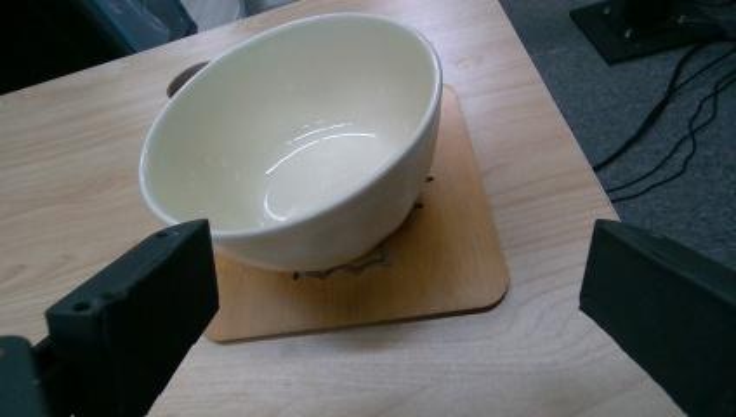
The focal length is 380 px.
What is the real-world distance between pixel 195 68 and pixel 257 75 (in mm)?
183

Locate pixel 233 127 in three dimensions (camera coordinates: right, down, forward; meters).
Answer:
(-0.067, -0.040, 0.189)

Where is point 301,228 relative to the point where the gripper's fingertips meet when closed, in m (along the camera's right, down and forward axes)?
(-0.029, 0.000, 0.001)

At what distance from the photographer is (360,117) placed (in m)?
0.196

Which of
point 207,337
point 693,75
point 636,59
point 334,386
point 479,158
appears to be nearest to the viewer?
point 334,386

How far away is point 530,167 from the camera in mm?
180

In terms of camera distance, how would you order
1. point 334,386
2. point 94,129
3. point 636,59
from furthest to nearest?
point 636,59 → point 94,129 → point 334,386

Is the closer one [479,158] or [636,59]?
[479,158]

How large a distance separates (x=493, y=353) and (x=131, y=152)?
282 mm

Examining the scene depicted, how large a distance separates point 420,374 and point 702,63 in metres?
1.337

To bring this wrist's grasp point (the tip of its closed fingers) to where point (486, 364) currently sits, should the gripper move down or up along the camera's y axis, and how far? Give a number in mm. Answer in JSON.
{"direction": "down", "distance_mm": 50}

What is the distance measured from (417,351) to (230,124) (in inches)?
5.41

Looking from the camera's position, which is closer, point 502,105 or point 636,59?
point 502,105

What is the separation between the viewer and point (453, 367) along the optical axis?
0.140 meters

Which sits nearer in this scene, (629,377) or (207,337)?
(629,377)

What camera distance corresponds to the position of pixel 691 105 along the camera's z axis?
3.148ft

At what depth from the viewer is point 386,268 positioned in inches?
6.54

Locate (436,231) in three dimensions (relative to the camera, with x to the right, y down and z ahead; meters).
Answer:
(0.031, 0.011, 0.170)

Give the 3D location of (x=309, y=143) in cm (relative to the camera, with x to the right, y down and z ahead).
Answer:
(-3.1, -3.5, 20.3)

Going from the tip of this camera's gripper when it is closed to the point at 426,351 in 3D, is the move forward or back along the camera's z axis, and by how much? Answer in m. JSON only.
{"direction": "forward", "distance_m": 0.033}

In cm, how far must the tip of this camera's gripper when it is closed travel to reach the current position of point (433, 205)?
7.0

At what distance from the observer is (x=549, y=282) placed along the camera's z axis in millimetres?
148

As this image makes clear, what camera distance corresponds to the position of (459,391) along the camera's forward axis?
13.5 centimetres

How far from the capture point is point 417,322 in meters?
0.153

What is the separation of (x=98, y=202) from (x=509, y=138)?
267mm

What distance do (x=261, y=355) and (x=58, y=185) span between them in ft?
0.777

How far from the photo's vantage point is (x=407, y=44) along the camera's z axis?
154mm
